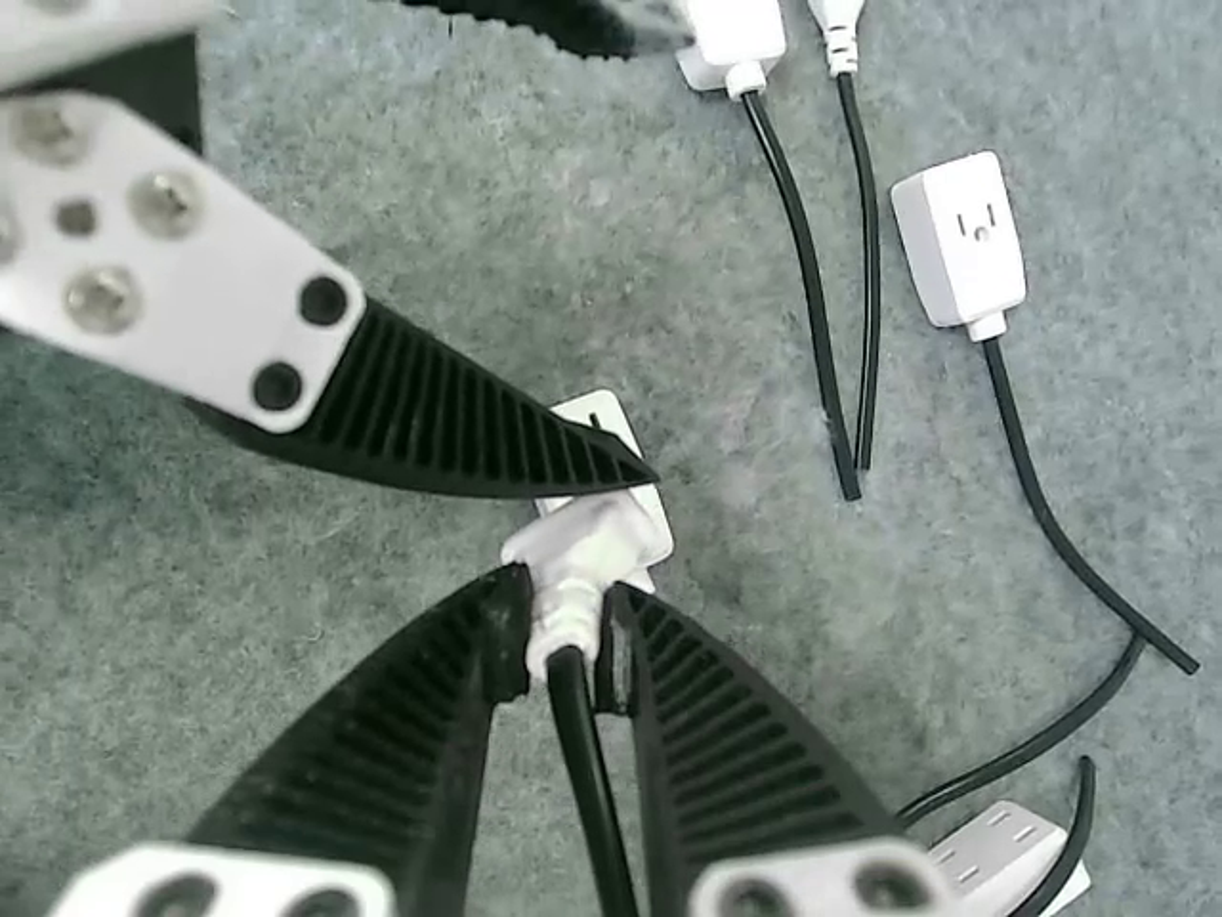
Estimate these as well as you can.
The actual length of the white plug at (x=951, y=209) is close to 5.6 centimeters.
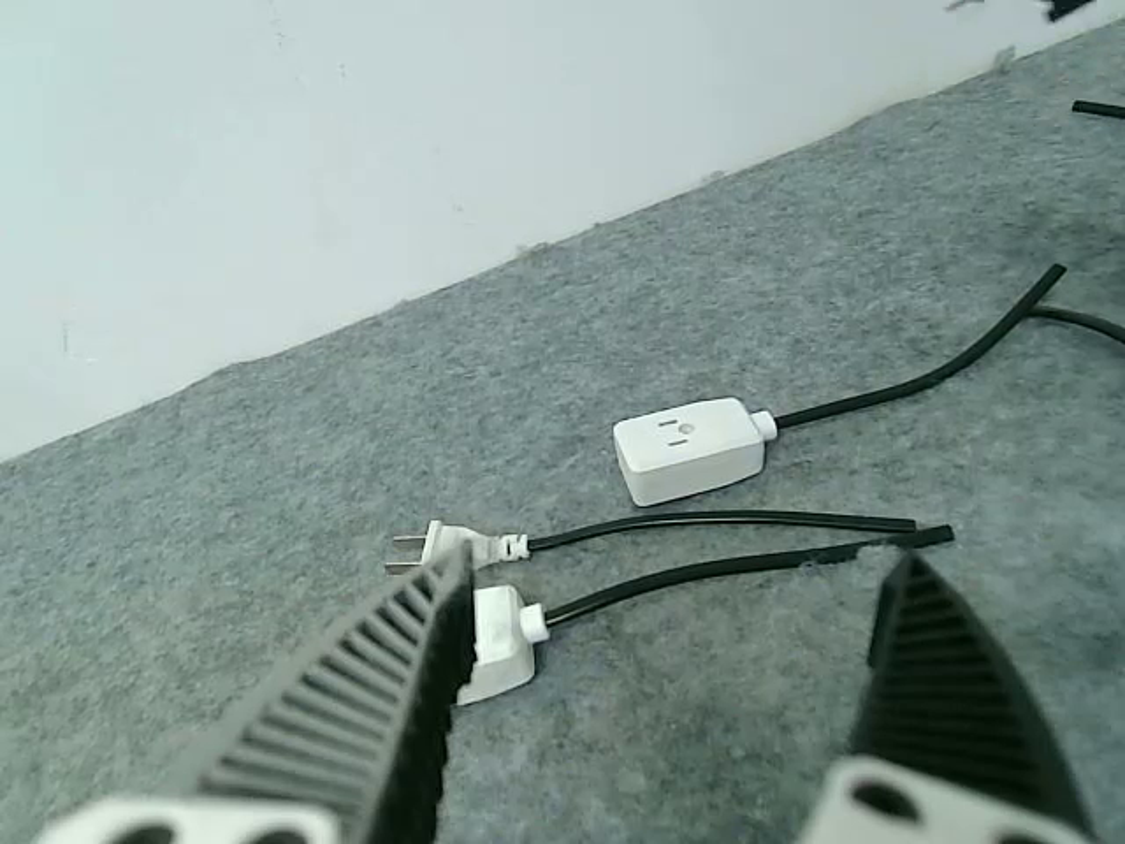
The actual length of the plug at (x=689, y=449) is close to 5.7 centimeters.
